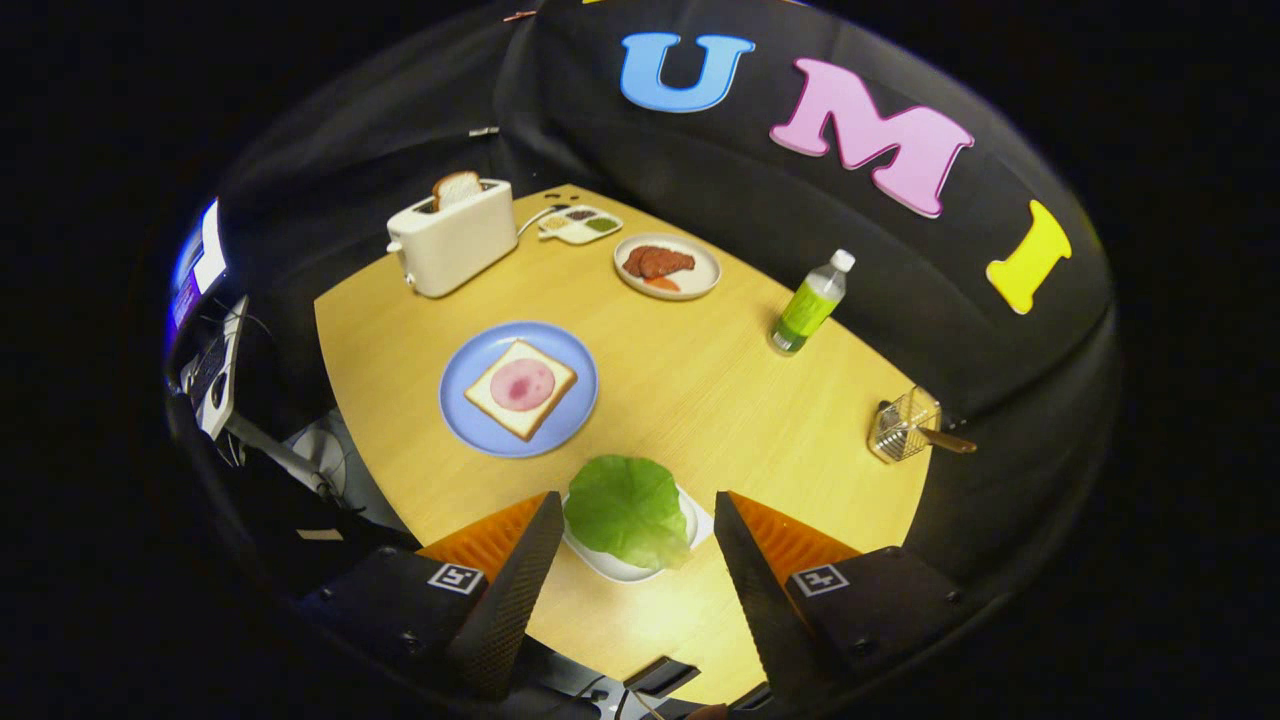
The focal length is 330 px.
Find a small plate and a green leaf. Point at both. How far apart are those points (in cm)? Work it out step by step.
Small plate: pixel (695, 281), depth ≈ 57.4 cm
Green leaf: pixel (624, 516), depth ≈ 29.8 cm
Difference across the image ≈ 37.2 cm
Depth difference = 57.4 - 29.8 = 27.6 cm
Straight-line distance = √(difference across the image² + depth difference²) = √(37.2² + 27.6²) = 46.3 cm
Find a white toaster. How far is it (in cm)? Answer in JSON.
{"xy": [451, 241], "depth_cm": 41.3}
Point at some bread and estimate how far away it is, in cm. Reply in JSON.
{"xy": [522, 416], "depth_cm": 35.5}
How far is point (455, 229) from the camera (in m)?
0.402
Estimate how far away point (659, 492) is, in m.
0.317
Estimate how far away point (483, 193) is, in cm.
41.2
